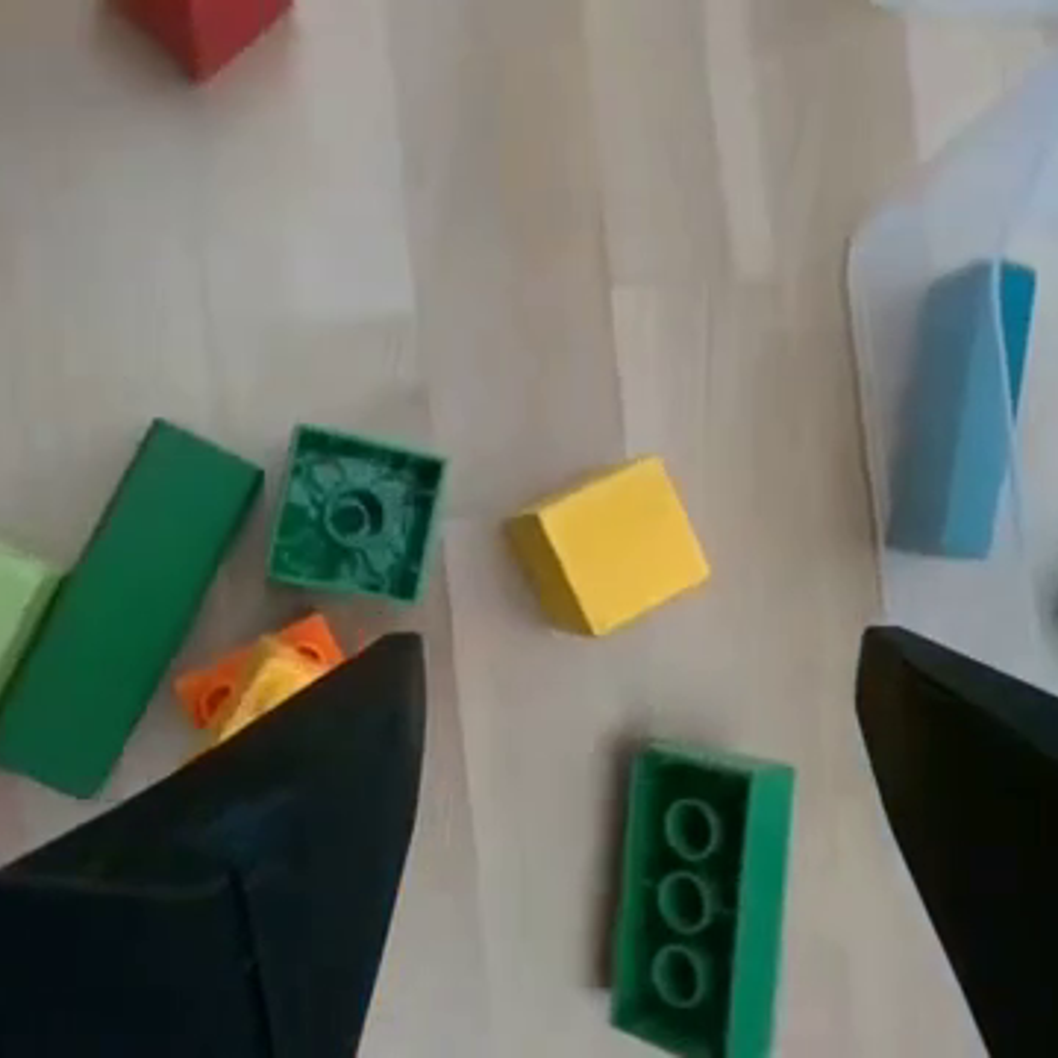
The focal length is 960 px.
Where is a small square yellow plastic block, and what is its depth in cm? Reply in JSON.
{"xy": [609, 548], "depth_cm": 20.2}
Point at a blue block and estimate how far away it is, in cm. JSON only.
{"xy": [953, 439], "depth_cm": 23.0}
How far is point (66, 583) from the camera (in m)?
0.186
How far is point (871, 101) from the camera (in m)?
0.258
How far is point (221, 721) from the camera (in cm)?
17.4
